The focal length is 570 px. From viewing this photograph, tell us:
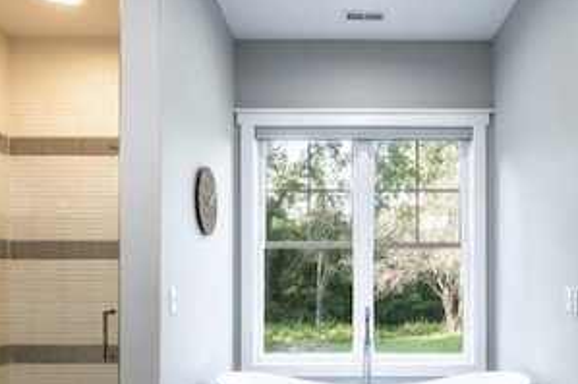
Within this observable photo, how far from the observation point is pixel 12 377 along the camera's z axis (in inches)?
154

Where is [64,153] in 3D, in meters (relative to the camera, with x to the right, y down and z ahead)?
(-1.50, -0.23, 4.22)

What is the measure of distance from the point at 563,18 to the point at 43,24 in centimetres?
324

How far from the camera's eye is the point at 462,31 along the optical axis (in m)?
3.98

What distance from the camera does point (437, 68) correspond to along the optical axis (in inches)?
162

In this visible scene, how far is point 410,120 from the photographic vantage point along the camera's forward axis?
4090 mm

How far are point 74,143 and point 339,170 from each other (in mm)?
1830

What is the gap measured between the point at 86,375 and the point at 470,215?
289 centimetres

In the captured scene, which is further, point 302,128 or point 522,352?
point 302,128

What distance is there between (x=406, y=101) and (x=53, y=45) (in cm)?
246

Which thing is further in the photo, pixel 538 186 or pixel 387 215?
pixel 387 215

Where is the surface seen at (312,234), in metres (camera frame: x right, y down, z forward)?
(0.19, 0.32, 4.21)

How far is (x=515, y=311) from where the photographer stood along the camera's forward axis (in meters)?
3.32

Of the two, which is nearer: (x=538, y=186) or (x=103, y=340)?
(x=538, y=186)

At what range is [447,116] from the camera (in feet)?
13.3

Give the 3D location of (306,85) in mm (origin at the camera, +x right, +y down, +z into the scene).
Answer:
(148, -724, 4174)

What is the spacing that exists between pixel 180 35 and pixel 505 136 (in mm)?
2107

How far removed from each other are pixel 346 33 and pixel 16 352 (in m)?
3.09

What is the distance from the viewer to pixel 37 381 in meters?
3.92

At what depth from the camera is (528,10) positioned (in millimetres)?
3251

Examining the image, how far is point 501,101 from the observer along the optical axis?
3.83 meters
